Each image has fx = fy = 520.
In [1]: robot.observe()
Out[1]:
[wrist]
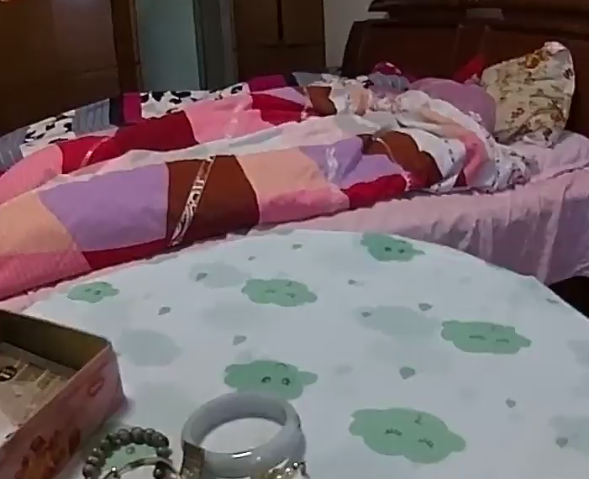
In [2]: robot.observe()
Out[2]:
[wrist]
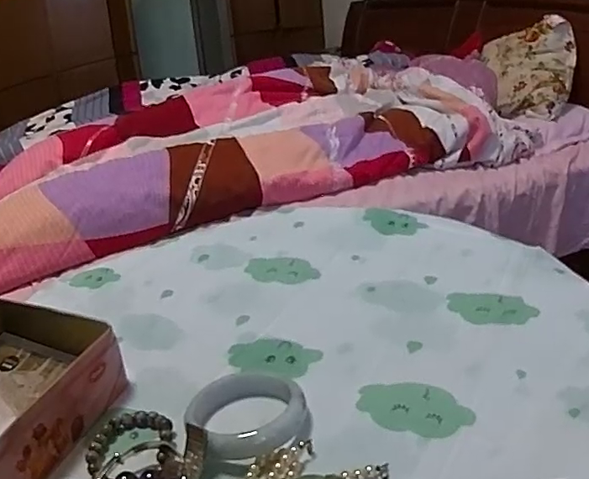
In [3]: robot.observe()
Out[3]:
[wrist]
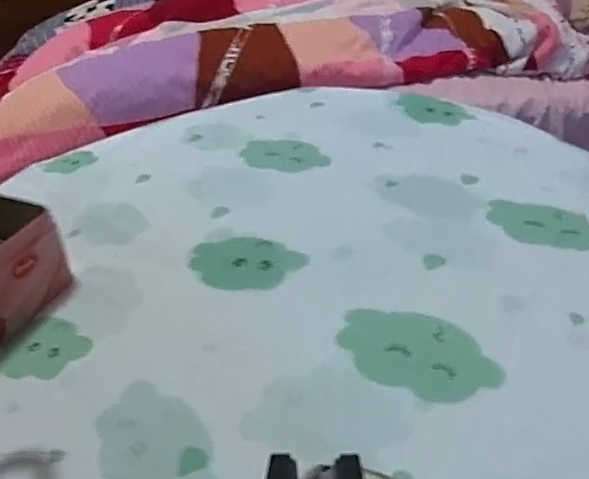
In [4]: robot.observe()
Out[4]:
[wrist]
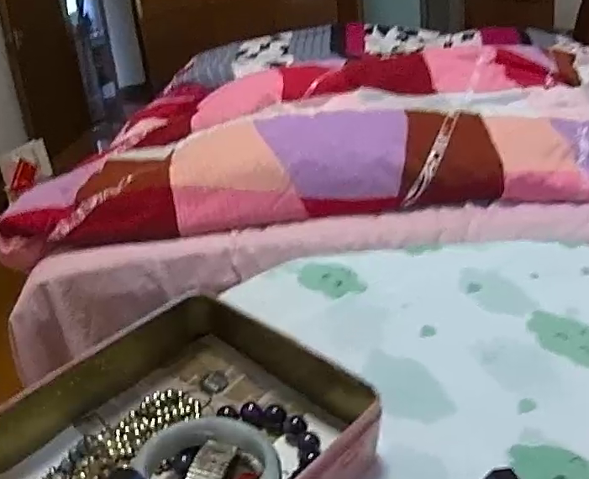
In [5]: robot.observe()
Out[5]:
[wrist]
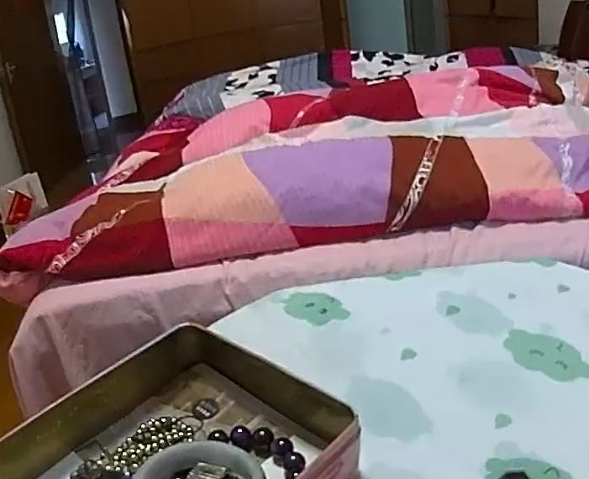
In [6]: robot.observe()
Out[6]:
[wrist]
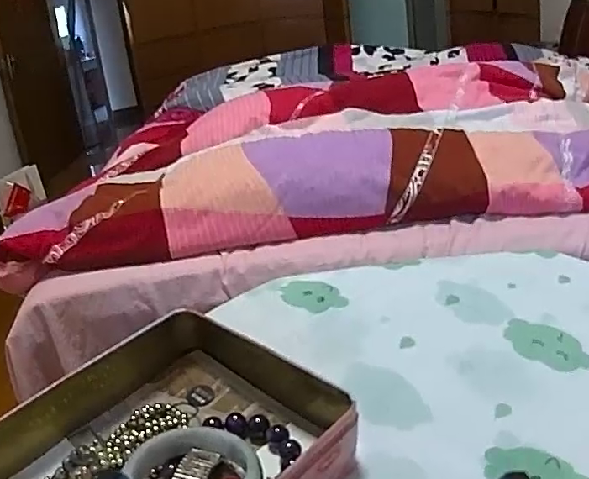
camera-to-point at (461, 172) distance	2.9 feet
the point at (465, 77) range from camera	3.9 feet
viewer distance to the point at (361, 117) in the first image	4.8 feet
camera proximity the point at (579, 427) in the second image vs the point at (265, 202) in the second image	the point at (579, 427) in the second image
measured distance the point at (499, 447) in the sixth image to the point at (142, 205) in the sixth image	2.5 feet
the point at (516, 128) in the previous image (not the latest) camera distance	3.4 feet
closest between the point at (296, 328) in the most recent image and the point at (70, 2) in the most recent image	the point at (296, 328) in the most recent image
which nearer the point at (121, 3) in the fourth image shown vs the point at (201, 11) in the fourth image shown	the point at (201, 11) in the fourth image shown
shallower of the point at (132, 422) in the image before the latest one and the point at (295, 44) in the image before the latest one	the point at (132, 422) in the image before the latest one
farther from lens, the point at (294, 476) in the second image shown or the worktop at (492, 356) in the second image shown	the worktop at (492, 356) in the second image shown
